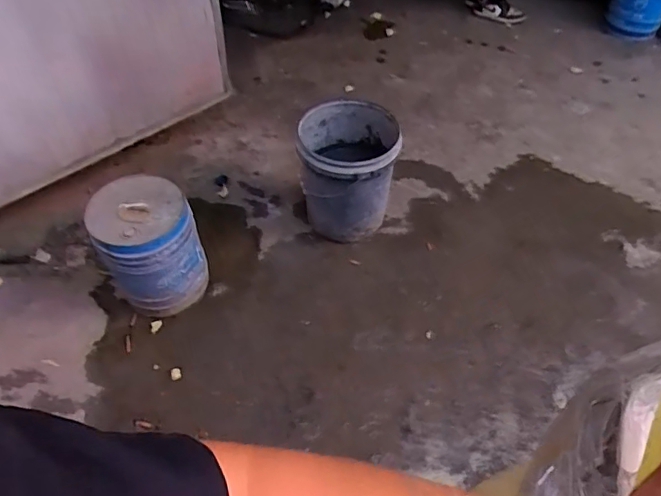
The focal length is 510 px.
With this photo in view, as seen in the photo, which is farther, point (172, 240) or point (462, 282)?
point (462, 282)

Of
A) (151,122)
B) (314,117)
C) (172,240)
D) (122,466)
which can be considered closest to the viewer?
(122,466)

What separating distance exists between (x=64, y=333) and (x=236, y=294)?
0.529m

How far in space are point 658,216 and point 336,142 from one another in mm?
1270

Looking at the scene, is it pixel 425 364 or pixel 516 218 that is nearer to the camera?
pixel 425 364

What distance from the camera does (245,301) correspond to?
164.5 centimetres

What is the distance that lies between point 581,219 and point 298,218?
1056 mm

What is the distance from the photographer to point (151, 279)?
1417mm

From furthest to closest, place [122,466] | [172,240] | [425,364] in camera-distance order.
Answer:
1. [425,364]
2. [172,240]
3. [122,466]

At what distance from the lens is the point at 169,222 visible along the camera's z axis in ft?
4.488

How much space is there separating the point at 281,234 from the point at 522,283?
33.12 inches

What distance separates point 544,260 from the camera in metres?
1.759

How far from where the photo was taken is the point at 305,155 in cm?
154.3

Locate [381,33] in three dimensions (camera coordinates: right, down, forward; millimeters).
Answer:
(260, -1091, 2592)

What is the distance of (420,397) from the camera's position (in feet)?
4.549

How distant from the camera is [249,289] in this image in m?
1.655

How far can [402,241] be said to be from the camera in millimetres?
1839

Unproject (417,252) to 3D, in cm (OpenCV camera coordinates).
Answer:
(30.4, 1.7, 178.9)

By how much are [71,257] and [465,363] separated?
1320mm

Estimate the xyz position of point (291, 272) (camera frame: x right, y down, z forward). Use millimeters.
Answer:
(-130, 83, 1708)

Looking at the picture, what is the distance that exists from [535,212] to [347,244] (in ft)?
2.351

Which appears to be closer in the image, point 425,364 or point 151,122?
point 425,364

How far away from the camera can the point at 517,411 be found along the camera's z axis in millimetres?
1400
